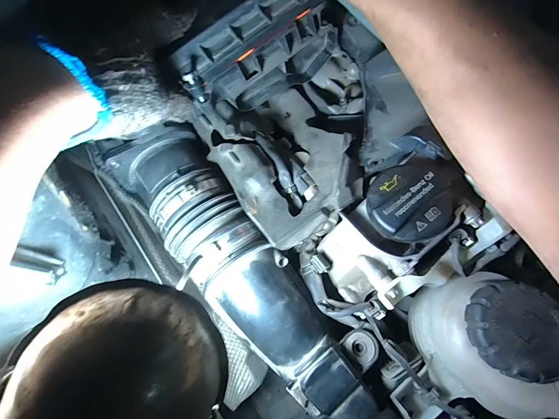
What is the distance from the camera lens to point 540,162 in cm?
16.8

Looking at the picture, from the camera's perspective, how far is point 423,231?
219 millimetres

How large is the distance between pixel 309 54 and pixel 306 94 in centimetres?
4.2

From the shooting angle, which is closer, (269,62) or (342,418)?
(342,418)

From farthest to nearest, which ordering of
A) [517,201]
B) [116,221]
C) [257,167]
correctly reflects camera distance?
1. [116,221]
2. [257,167]
3. [517,201]

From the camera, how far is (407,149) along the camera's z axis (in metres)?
0.248

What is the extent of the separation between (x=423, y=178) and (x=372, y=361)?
0.520 feet

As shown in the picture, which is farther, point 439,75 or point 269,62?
point 269,62

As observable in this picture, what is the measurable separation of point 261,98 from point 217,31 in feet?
0.243

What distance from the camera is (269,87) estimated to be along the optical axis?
306mm

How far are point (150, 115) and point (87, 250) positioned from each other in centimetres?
12.8

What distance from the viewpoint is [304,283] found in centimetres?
26.5

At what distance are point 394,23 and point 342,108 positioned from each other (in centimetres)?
10.8

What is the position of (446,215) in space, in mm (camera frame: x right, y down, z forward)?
(126, 4, 222)

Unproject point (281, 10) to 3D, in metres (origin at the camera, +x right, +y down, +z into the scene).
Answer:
(0.001, -0.168, 0.249)

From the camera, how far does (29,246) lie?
0.202 meters

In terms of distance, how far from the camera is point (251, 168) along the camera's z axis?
0.255 m

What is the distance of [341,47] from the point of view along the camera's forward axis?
1.092ft

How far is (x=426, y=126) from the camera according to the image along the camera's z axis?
0.232 m

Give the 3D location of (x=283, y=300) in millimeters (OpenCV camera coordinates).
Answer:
(3, 72, 233)

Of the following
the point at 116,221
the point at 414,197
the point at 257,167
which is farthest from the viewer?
the point at 116,221

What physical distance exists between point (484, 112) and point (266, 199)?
0.541 ft

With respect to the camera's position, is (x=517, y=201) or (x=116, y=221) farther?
(x=116, y=221)
